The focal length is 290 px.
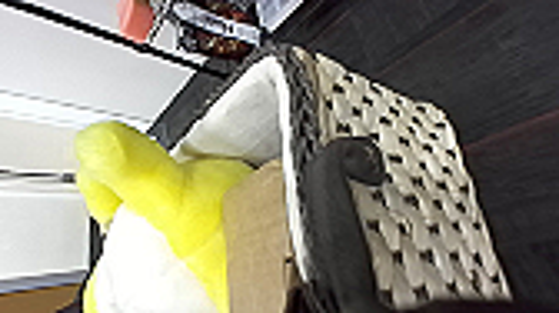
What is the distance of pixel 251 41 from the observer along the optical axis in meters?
0.934
